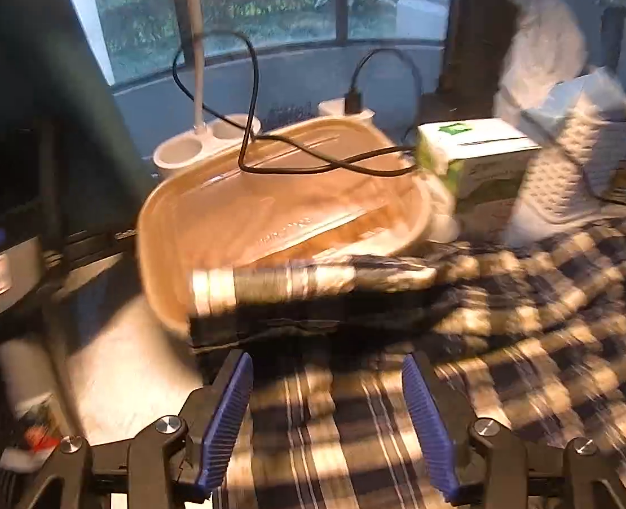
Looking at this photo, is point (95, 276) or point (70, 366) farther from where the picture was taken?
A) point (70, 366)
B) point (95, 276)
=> B
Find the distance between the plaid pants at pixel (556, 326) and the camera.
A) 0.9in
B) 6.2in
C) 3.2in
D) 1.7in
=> B
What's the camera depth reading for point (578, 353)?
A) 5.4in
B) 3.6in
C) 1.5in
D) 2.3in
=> A
